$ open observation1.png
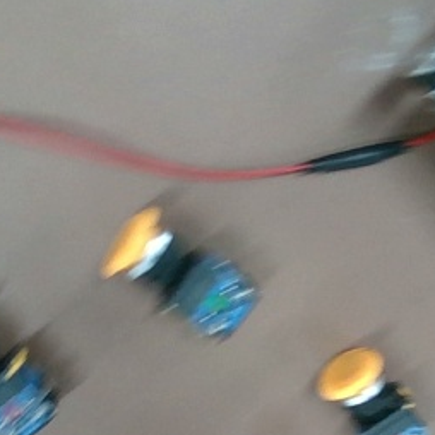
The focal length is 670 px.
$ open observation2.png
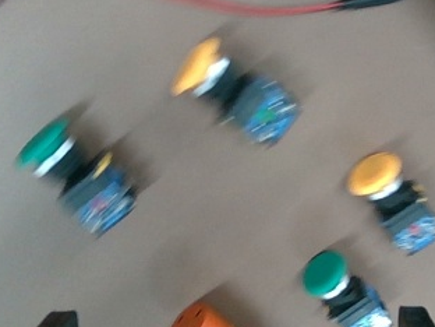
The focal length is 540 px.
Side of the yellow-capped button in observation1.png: right.
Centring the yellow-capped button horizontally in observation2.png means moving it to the left.
